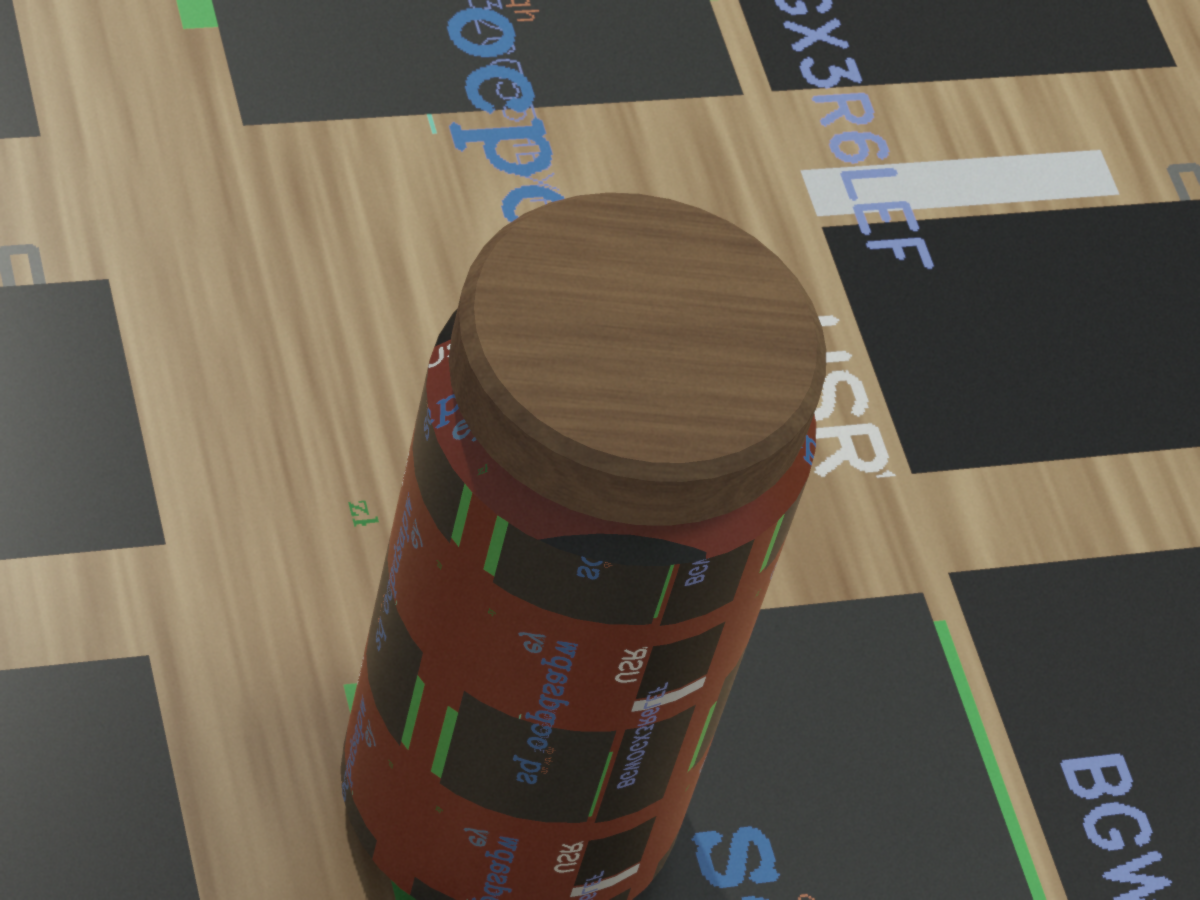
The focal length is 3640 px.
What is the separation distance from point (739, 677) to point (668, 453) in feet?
0.50

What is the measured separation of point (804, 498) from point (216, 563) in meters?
0.12

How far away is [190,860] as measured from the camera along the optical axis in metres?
0.64

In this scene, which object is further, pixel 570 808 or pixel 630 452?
pixel 570 808

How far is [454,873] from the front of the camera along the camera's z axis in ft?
2.06

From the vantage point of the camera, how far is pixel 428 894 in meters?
0.64

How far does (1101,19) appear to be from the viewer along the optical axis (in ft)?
2.69

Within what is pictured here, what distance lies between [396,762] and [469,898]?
0.101 feet

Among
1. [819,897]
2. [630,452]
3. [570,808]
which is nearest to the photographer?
[630,452]

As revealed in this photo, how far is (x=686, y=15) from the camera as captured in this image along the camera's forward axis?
79.7 cm

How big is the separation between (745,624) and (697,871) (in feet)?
0.28

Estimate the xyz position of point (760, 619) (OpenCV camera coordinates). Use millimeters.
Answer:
(31, 33, 699)

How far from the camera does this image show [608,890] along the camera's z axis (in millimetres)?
636

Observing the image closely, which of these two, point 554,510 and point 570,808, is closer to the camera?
point 554,510

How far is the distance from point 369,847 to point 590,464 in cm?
12.8

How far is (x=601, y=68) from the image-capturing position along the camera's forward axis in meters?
0.78

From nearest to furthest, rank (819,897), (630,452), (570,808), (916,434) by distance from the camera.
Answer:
(630,452) < (570,808) < (819,897) < (916,434)

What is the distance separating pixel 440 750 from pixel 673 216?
0.10 m

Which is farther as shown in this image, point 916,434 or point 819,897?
point 916,434

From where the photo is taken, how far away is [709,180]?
0.77m

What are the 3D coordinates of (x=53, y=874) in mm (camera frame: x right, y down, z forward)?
(-96, 74, 637)

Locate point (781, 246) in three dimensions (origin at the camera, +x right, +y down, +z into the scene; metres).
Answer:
(0.038, -0.043, 0.760)

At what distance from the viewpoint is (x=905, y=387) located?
2.434 feet
